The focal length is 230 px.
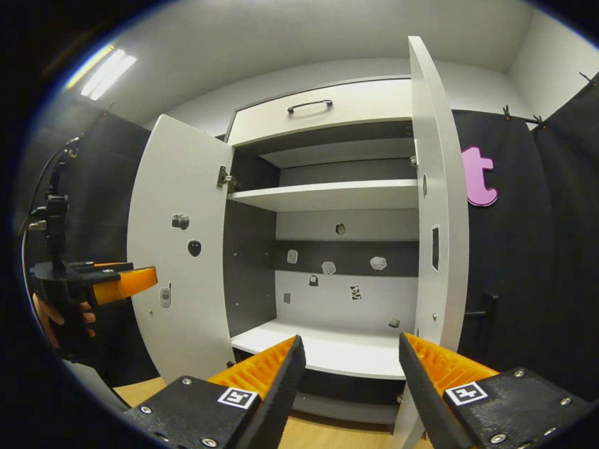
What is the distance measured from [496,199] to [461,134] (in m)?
0.361

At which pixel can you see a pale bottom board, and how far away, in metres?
(332, 347), 0.605 metres

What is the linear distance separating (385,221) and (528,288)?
67.7 cm

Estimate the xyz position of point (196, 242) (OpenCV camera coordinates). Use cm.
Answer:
(-27.3, 4.9, 55.3)

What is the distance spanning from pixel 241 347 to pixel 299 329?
0.245 metres

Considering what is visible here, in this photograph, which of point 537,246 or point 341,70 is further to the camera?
point 341,70

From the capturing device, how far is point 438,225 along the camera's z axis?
0.553ft

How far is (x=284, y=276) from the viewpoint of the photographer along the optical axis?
84.9 cm

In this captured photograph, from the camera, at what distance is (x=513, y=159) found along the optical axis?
1.950 ft

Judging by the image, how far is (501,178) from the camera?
0.619 meters

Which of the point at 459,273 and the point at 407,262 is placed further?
the point at 407,262

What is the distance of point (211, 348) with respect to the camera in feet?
1.812

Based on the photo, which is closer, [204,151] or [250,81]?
[204,151]

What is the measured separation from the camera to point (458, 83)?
109.0 cm

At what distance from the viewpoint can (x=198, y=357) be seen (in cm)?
50.2

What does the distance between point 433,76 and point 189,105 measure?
257.1 centimetres

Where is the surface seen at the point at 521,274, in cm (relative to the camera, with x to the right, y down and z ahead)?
(82.1, 21.2, 52.6)

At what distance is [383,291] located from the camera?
692 mm
